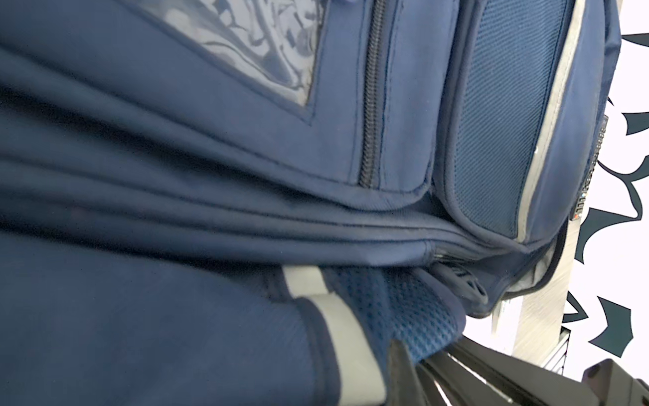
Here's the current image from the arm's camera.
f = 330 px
Input: At what distance from the camera does the spot @ (511,74) appear? (Unit: mm) Return JSON.
Output: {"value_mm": 163}
Input: Please report the distance between the lens and the spot at pixel (528,316). (Unit: mm) Return JSON.
Output: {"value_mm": 495}
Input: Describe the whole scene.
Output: A blue fabric bag with zips, mesh panels and pale strips fills most of the view, seen from very close up. Part of a dark gripper shows at the lower right. Behind it on the right is a white surface with dark green leaf-like shapes.
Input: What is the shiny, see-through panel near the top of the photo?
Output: It is a clear plastic window sewn onto the blue fabric.
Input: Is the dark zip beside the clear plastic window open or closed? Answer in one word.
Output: Closed
